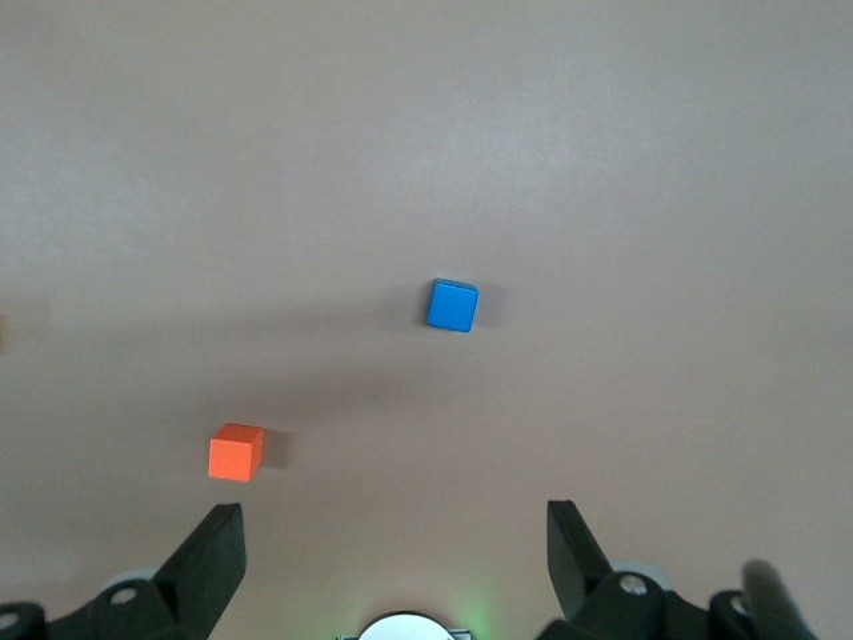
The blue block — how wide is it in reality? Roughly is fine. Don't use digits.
Five centimetres
